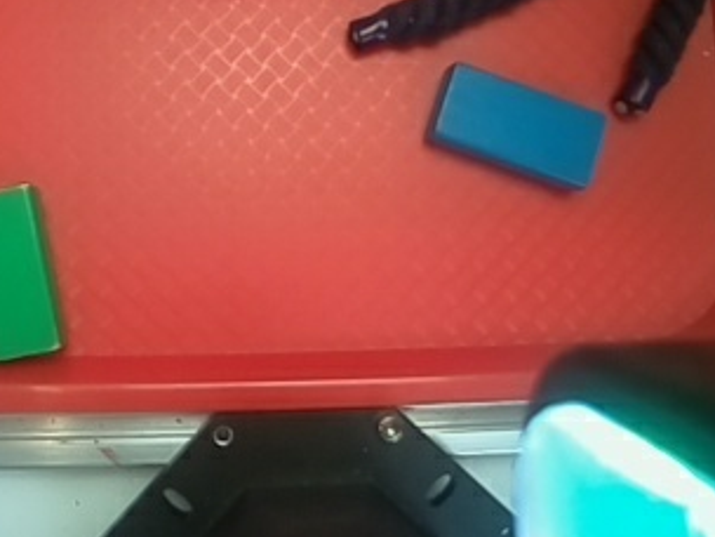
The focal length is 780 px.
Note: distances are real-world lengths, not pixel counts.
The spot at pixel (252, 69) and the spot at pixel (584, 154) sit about 5in from each other.
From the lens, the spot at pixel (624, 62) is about 13in away.
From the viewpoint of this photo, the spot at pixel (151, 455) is 12in away.
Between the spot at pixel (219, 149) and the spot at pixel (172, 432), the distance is 4in.
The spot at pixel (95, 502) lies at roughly 12in from the camera.
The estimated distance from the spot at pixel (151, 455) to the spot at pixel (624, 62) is 10in.
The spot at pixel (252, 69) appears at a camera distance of 12in.
